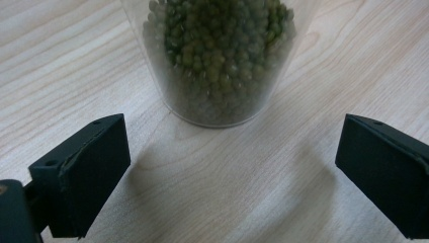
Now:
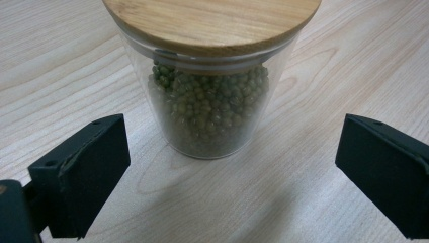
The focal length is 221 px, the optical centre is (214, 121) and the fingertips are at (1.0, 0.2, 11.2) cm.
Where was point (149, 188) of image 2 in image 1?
[151, 163]
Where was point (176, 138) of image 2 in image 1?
[181, 101]
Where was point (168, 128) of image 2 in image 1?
[171, 88]
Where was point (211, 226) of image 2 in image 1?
[226, 204]
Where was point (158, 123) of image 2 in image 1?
[159, 87]
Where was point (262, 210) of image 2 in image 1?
[285, 184]
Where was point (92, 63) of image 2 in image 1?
[78, 22]
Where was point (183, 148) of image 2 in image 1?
[190, 114]
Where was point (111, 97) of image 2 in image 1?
[103, 61]
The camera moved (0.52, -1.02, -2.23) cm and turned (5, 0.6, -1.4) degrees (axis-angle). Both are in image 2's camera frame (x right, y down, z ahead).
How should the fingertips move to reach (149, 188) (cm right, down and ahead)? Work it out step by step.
In image 1: (151, 163)
Lens distortion: small
With the camera's turn undone = (151, 163) rotated by (-5, -0.6, 1.4) degrees = (146, 182)
Disparity in y = 182 − 188 = -6 px, too small to triangulate
Estimated depth ≈ 13.4 cm
Right of the camera = (x − centre x) × depth / focal length = (149 − 214) × 13.4 / 221 = -3.9 cm
Down from the camera = (y − centre y) × depth / focal length = (188 − 121) × 13.4 / 221 = 4.1 cm
Offset = (right, down, depth) − fingertips = (-3.9, 4.1, 13.4) − (1.0, 0.2, 11.2) = (-4.9, 3.9, 2.2) cm
If I closed now, would that point be between the fingertips? no
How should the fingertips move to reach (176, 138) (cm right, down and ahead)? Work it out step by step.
In image 1: (181, 101)
Lens distortion: small
With the camera's turn undone = (181, 101) rotated by (-5, -0.6, 1.4) degrees = (179, 119)
Disparity in y = 119 − 138 = -19 px
Pixels from centre = 119 − 121 = -2 px
Depth = (focal length × move down − pixels from centre × move ahead) / disparity = (221 × (-1.02) − (-2) × (-2.23)) / (-19) = (-225.42 − 4.46) / (-19) = -229.88 / (-19) = 12.1 cm
Right of the camera = (x − centre x) × depth / focal length = (176 − 214) × 12.1 / 221 = -2.1 cm
Down from the camera = (y − centre y) × depth / focal length = (138 − 121) × 12.1 / 221 = 0.9 cm
Offset = (right, down, depth) − fingertips = (-2.1, 0.9, 12.1) − (1.0, 0.2, 11.2) = (-3.1, 0.7, 0.9) cm
If I closed now, would that point be between the fingertips? maybe
